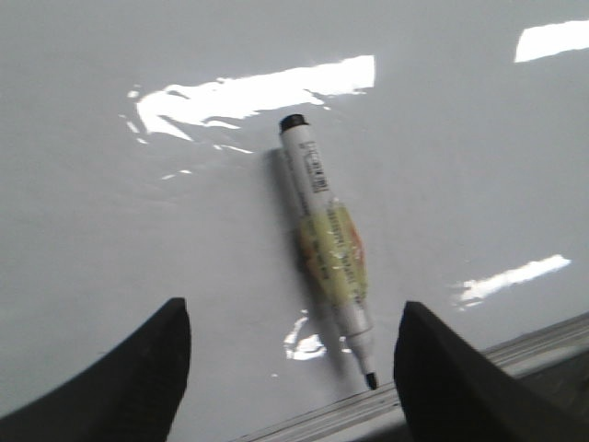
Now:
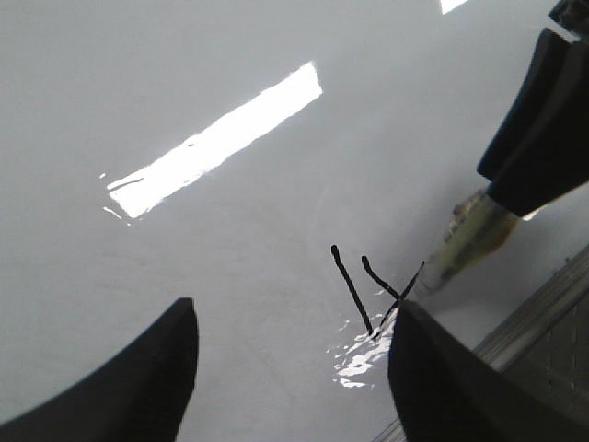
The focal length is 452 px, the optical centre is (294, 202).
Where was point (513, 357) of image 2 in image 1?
[544, 365]
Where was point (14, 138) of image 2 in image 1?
out of view
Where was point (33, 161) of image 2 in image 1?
out of view
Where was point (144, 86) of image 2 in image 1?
out of view
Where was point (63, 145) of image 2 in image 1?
out of view
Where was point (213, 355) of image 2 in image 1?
[252, 235]
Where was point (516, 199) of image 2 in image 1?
moved
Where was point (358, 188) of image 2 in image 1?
[452, 138]
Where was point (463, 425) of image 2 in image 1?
on the gripper
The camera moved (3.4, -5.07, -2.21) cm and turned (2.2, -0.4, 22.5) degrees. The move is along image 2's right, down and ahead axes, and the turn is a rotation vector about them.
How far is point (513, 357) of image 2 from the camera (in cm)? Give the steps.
Match in image 1: (544, 365)
Lens distortion: small
With the camera's turn undone = (544, 365) rotated by (-2.2, 0.4, -22.5) degrees = (598, 274)
Parallax in x = 598 - 513 = 85 px
Pixels from centre = 598 - 294 = 304 px
Depth = (focal length * move right - pixels from centre * move ahead) / parallax = (452 * 3.4 - 304 * (-2.21)) / 85 = (1536.8 - (-671.84)) / 85 = 2208.64 / 85 = 26.0 cm
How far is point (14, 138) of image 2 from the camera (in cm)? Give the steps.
Match in image 1: out of view, so can't triangulate
Depth by eye ≈ 26.2 cm
